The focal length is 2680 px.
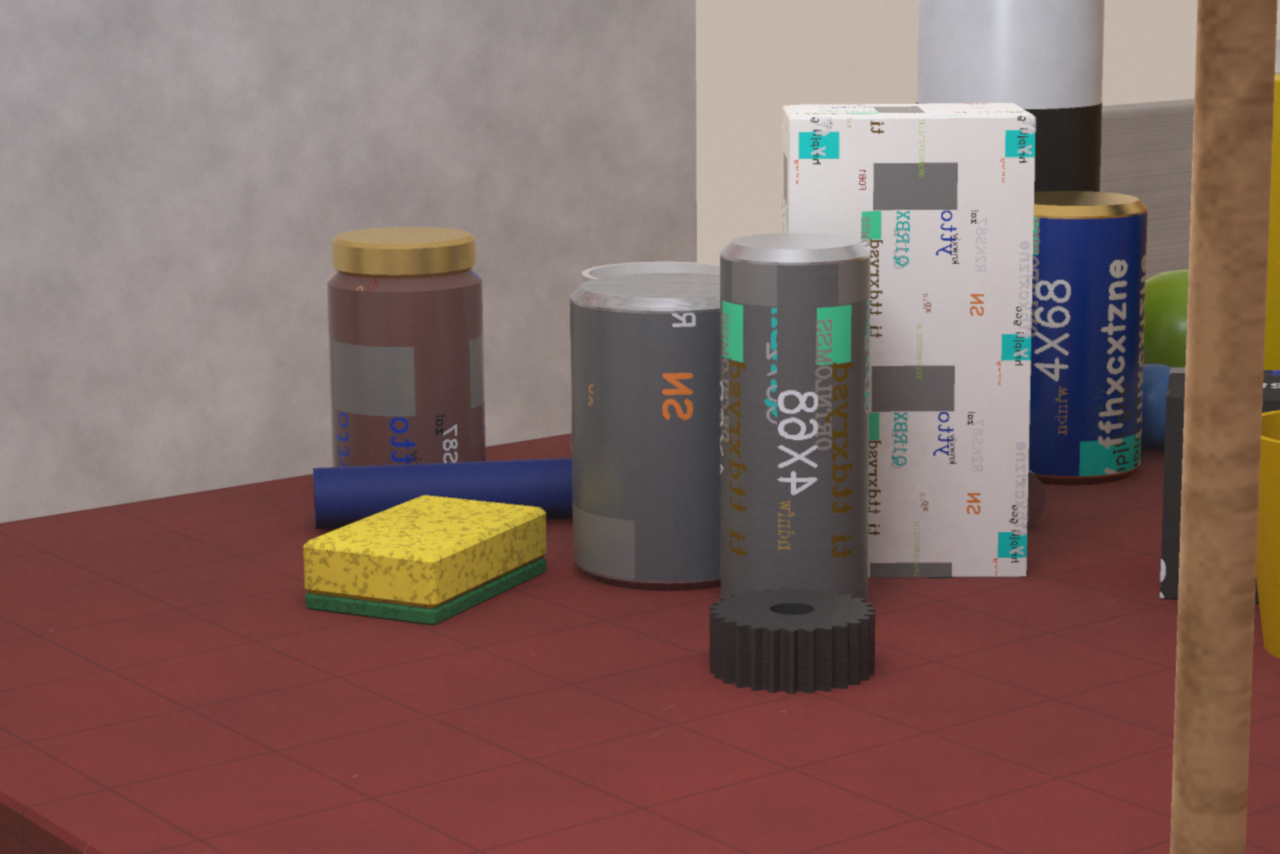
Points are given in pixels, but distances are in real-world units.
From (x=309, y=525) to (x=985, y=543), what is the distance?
0.930 feet

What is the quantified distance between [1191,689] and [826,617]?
0.421 metres

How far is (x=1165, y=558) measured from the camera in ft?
3.207

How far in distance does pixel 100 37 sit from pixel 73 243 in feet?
0.363

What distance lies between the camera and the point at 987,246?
98.8 centimetres

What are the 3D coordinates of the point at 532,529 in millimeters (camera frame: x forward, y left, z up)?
(1013, 41, -39)

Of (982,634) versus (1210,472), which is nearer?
(1210,472)

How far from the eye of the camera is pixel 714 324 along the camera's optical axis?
3.212 ft

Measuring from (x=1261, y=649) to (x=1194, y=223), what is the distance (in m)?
0.495

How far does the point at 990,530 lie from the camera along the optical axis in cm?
100.9

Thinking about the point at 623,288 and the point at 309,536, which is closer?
the point at 623,288

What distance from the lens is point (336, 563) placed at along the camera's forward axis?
967mm

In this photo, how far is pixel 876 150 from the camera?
38.64 inches

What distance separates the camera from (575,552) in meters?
1.021

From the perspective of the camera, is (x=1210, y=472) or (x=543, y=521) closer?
(x=1210, y=472)

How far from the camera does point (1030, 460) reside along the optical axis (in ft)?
3.835

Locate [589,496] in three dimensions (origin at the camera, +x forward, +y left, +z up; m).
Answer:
(1.004, 0.019, -0.026)
